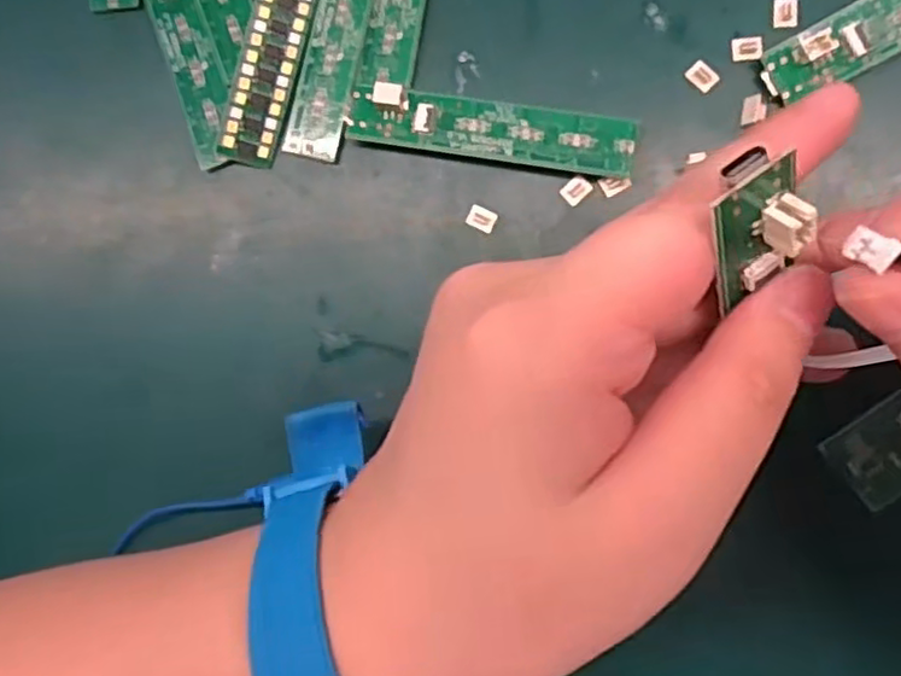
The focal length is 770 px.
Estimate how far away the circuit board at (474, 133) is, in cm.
22.1
